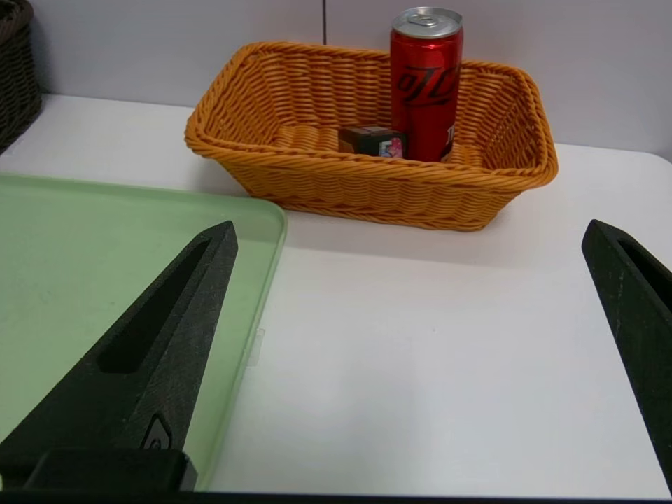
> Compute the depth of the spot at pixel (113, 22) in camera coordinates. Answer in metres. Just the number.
0.496
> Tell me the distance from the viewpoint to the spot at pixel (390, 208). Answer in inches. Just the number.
15.7
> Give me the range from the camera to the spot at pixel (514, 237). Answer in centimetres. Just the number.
40.7
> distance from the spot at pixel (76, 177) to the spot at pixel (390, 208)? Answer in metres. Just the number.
0.310
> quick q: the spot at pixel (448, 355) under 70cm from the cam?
Yep
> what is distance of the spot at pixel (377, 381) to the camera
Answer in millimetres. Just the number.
308
